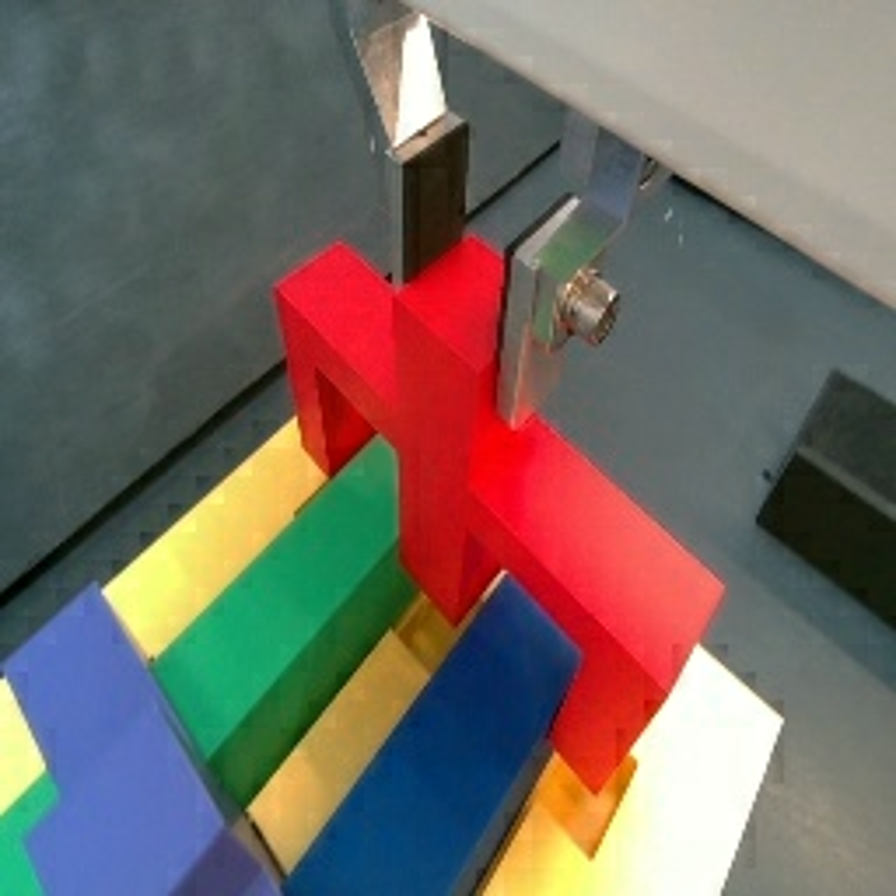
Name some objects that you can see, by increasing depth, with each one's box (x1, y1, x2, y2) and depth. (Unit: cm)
1. blue block: [28, 707, 276, 896]; 11.7 cm
2. blue block: [4, 584, 168, 794]; 16.1 cm
3. blue block: [284, 581, 581, 896]; 16.3 cm
4. yellow block: [486, 648, 784, 896]; 18.5 cm
5. green block: [154, 441, 416, 805]; 18.6 cm
6. yellow block: [248, 634, 427, 872]; 18.7 cm
7. yellow block: [105, 420, 326, 658]; 23.8 cm
8. black block: [756, 371, 896, 626]; 27.6 cm

